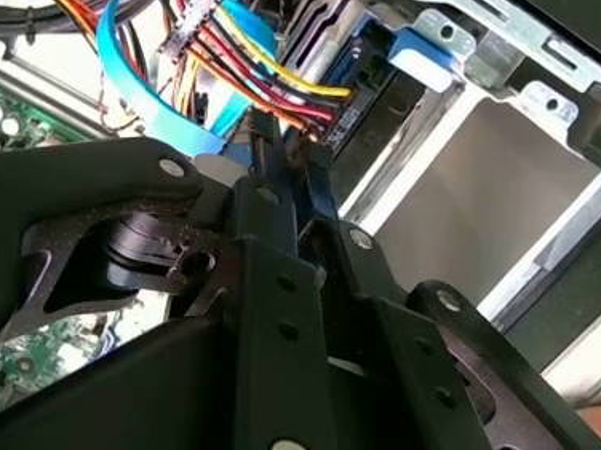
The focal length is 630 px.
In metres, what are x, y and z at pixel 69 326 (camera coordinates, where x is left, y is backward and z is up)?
(0.140, -0.373, -0.061)

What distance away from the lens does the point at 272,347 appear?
3.13 inches

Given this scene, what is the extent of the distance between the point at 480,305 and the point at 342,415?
117 millimetres

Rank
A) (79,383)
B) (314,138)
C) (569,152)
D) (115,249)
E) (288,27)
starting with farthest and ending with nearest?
(288,27) > (569,152) > (314,138) > (115,249) > (79,383)

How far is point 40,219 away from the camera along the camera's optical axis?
84 millimetres

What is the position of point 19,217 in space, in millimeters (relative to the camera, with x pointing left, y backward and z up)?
(37, -81, 1)

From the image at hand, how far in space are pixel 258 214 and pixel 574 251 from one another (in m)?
0.105

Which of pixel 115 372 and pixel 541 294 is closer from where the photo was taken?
pixel 115 372

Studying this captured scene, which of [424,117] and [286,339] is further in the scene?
[424,117]

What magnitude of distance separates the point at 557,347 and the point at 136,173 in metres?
0.142

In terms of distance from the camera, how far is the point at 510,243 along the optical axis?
0.672 feet

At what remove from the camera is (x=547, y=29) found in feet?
0.510

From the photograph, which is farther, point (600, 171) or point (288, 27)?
point (288, 27)

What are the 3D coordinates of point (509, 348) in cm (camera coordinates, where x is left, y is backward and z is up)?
(-3.8, -12.0, -2.3)

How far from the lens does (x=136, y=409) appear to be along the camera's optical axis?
0.231ft

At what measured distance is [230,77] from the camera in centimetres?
16.2

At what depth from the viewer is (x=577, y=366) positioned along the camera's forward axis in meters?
0.428

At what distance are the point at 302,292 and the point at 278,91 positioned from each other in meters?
0.086

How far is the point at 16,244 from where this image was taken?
76 mm

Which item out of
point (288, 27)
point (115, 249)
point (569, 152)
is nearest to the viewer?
point (115, 249)

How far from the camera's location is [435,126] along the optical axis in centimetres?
18.2

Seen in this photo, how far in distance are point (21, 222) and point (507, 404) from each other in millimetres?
81

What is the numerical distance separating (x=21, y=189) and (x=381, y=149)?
0.118m
